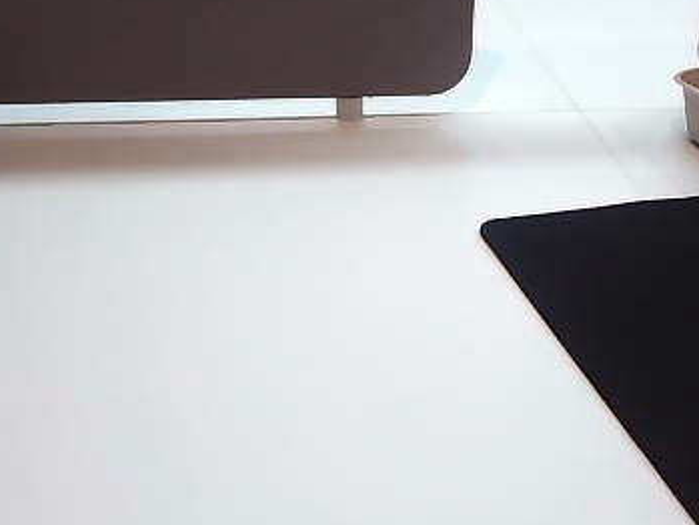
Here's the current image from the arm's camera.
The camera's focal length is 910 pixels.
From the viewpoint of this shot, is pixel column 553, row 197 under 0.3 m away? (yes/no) no
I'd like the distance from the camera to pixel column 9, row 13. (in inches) The depth of pixel column 9, row 13 is 28.1 in.
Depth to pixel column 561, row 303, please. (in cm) The estimated depth of pixel column 561, row 303 from the camera is 51.2 cm.
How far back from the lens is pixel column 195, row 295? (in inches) The camera is separated from pixel column 195, row 295 by 20.9 in.
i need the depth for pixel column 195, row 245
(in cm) The distance between the lens and pixel column 195, row 245 is 58.5 cm.
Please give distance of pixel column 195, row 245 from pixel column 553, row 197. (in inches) The actual distance between pixel column 195, row 245 and pixel column 553, row 197 is close to 9.9 in.
